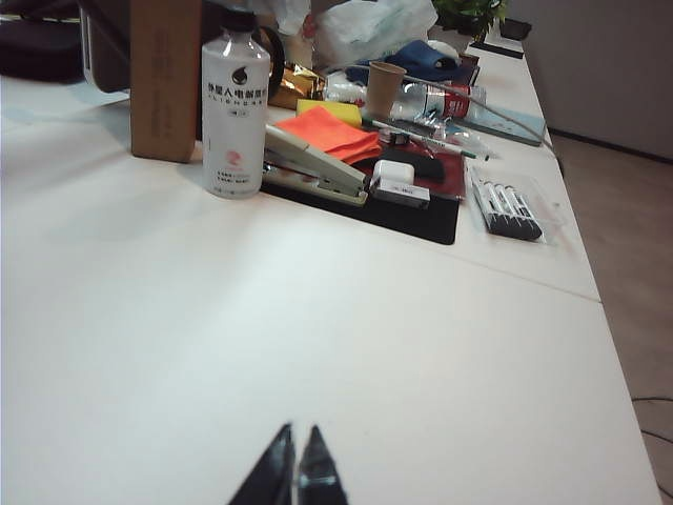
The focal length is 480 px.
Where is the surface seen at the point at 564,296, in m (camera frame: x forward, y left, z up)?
(0.494, -0.225, -0.044)

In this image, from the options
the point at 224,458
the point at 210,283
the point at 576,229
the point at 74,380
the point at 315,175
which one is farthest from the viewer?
the point at 576,229

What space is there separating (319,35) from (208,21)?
74.6cm

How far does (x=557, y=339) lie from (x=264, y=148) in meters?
0.357

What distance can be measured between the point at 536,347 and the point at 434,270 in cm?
12.4

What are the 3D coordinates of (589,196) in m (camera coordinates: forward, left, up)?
(3.109, -1.579, 0.373)

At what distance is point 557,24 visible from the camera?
380.3 cm

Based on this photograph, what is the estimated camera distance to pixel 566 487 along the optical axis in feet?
0.964

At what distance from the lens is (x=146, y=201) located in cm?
49.5

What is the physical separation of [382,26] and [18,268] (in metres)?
1.099

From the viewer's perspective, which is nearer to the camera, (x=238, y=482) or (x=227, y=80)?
(x=238, y=482)

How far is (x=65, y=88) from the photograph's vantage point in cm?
74.4

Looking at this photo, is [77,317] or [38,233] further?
[38,233]

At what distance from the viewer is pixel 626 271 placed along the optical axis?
7.425 ft

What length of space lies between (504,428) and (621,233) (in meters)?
2.751

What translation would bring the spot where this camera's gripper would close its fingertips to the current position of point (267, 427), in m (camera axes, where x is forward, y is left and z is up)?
(0.194, 0.038, -0.067)

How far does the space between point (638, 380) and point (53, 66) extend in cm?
179.6

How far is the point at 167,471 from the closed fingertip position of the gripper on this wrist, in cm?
19.6

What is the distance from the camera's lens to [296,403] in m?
0.309

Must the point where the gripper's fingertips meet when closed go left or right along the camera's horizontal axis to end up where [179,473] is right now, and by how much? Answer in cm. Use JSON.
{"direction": "left", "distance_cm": 7.9}

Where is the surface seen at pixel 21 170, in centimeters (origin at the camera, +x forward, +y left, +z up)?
(50.0, 33.8, 8.7)

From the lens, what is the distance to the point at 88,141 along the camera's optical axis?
593mm

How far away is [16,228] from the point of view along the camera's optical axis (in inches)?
16.22

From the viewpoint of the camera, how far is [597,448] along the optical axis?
32.6 centimetres

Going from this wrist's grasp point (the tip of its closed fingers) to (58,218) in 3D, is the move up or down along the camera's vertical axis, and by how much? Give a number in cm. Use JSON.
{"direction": "up", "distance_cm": 7.0}

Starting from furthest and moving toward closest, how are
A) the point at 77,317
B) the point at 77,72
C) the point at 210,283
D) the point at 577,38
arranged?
the point at 577,38, the point at 77,72, the point at 210,283, the point at 77,317

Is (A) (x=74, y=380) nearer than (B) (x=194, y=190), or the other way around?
(A) (x=74, y=380)
